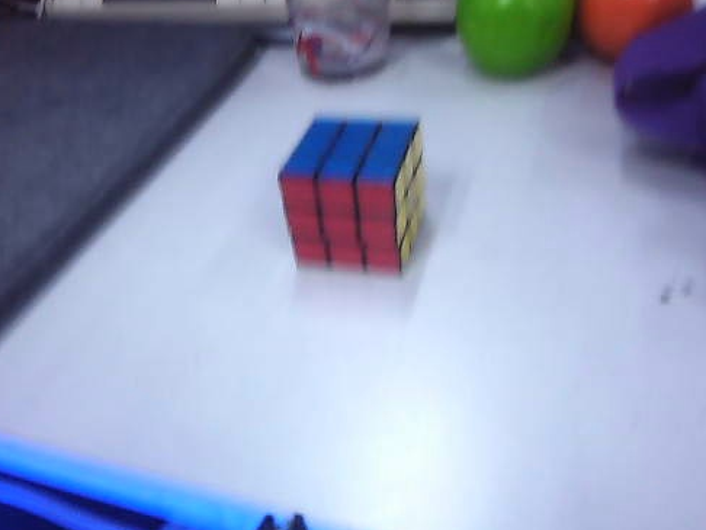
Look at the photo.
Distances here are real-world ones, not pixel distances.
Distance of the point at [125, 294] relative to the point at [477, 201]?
approximately 19.8 centimeters

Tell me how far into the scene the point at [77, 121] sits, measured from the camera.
approximately 45.8 centimeters

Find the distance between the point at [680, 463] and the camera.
approximately 23.9 centimeters

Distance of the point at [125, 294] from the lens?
approximately 34.4 centimeters

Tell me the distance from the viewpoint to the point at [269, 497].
approximately 24.4 centimeters

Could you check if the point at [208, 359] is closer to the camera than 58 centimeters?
yes

